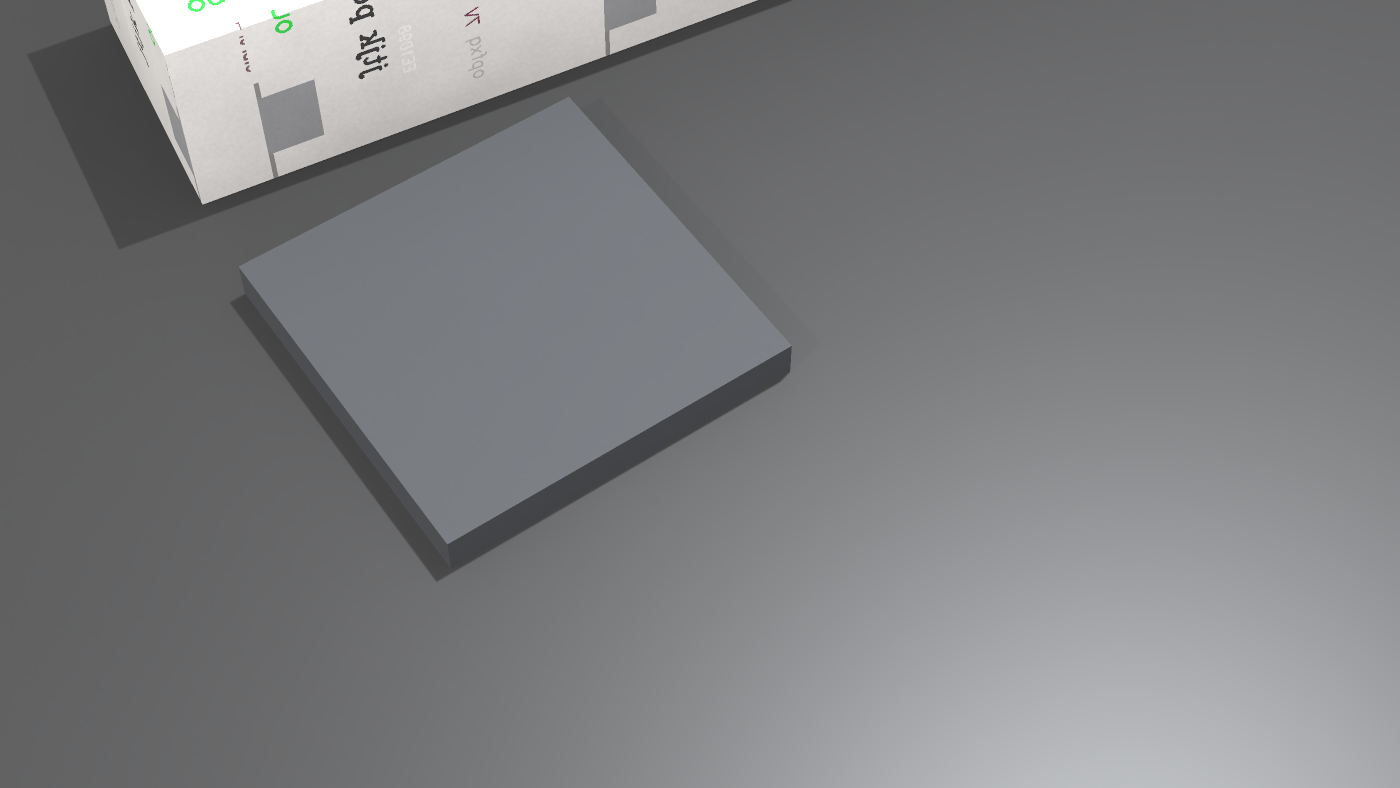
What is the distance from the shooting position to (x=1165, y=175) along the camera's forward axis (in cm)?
41.8

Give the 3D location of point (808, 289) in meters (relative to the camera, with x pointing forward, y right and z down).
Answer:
(0.404, 0.018, -0.017)

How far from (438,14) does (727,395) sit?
8.2cm

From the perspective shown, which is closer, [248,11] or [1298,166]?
[248,11]

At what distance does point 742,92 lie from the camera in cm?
42.9

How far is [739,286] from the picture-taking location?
0.40m

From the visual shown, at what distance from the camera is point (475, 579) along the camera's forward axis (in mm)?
371

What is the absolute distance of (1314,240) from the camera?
0.41 m

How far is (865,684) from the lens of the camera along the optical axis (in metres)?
0.36

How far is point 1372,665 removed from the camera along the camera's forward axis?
14.32 inches

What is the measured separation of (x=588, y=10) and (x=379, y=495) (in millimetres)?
97

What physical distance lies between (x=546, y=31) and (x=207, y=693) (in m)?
0.13

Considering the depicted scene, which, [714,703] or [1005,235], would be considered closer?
[714,703]

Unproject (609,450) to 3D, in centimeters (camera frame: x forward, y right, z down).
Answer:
(37.6, -1.4, 0.9)

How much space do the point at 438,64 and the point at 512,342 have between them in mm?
56

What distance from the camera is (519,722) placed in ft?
1.17

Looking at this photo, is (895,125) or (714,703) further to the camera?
(895,125)
